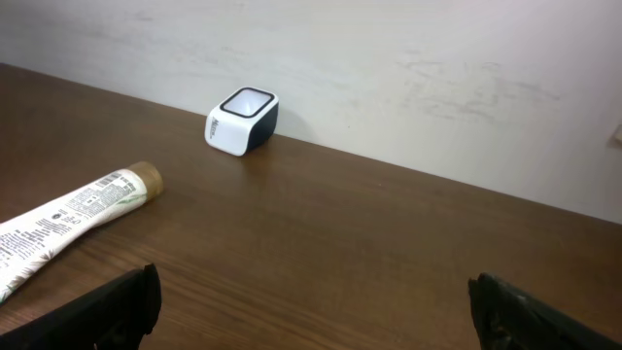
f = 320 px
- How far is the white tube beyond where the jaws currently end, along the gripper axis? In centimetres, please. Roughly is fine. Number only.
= 15
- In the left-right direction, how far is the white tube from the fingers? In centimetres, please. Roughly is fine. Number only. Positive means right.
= -24
